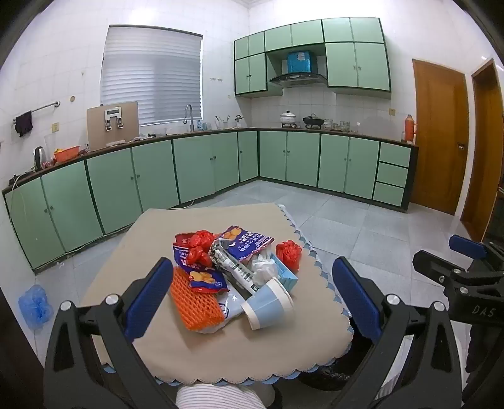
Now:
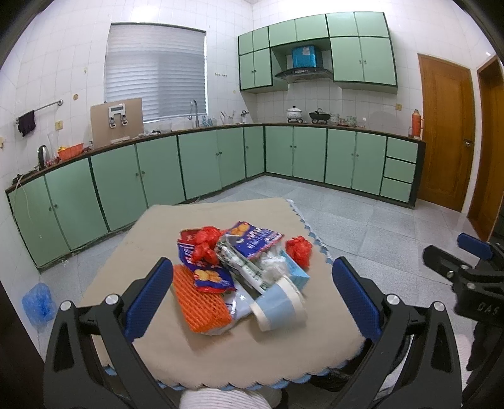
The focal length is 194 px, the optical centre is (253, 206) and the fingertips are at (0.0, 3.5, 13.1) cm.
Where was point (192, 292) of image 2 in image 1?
[187, 292]
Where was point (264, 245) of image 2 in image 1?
[255, 249]
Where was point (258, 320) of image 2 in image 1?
[249, 319]
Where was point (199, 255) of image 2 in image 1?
[193, 257]
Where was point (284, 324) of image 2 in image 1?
[273, 323]
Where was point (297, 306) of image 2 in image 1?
[285, 306]
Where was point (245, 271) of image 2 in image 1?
[237, 273]
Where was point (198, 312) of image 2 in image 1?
[193, 311]
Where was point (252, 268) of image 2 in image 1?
[243, 270]
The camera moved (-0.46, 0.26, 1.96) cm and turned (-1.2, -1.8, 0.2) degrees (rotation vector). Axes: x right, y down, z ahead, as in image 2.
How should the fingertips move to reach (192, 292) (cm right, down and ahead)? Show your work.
Match in image 1: (187, 292)
Lens distortion: too large to triangulate
Depth by eye ≈ 26.4 cm
Right of the camera ≈ -9.3 cm
Down from the camera ≈ 13.0 cm
From the fingertips = (right, down, depth) − fingertips = (-9.3, 13.0, 26.4) − (0.0, 3.5, 13.1) = (-9.3, 9.5, 13.3) cm
Would closing now pinch that exact spot? no
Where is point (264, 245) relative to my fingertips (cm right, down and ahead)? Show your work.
Match in image 1: (255, 249)
Lens distortion: small
Corrected for the turn = (255, 249) rotated by (1.2, 1.8, -0.2) degrees = (261, 245)
Shift in x = 261 − 264 = -3 px, too small to triangulate
Depth by eye ≈ 36.2 cm
Right of the camera = (x − centre x) × depth ÷ focal length = (264 − 253) × 36.2 ÷ 194 = 2.1 cm
Down from the camera = (y − centre y) × depth ÷ focal length = (245 − 206) × 36.2 ÷ 194 = 7.3 cm
From the fingertips = (right, down, depth) − fingertips = (2.1, 7.3, 36.2) − (0.0, 3.5, 13.1) = (2.1, 3.8, 23.1) cm
Would closing now pinch that exact spot? no
